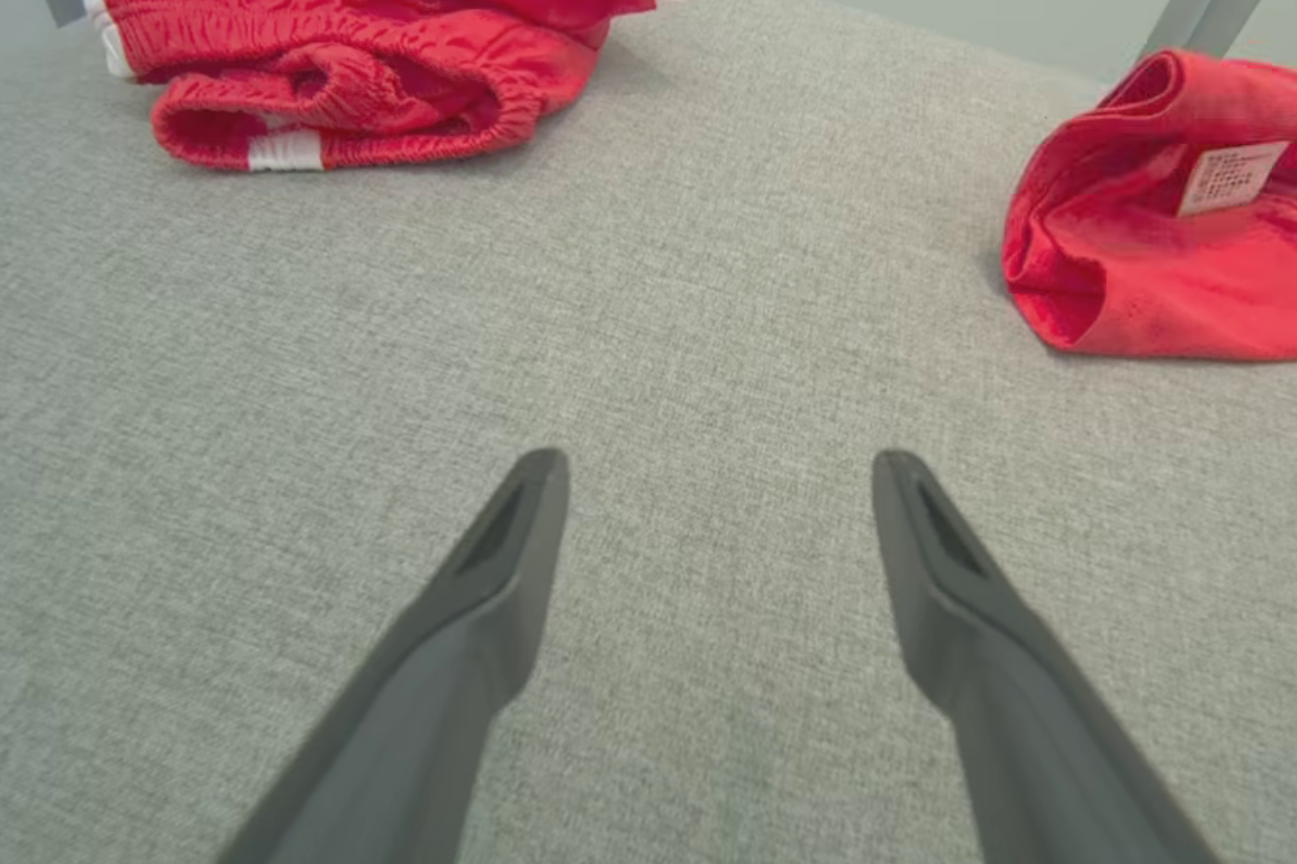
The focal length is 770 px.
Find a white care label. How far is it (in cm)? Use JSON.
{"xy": [1229, 177], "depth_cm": 23.5}
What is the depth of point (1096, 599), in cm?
16.8
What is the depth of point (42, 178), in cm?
19.7
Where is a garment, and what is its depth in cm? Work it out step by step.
Location: (366, 28)
Edge pixels: (102, 32), (605, 32)
Size in the image = 605 − 102 = 503 px
Real size ≈ 14.8 cm
Distance from the camera = focal length × real size ÷ size in the image = 770 × 14.8 ÷ 503 = 22.7 cm
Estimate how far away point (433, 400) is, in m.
0.173
